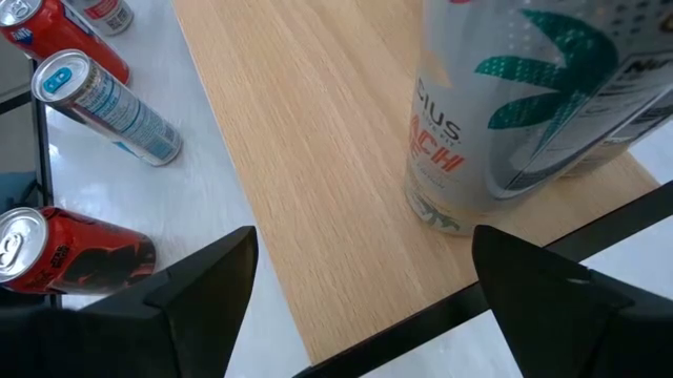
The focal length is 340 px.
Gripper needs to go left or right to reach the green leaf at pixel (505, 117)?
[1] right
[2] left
1
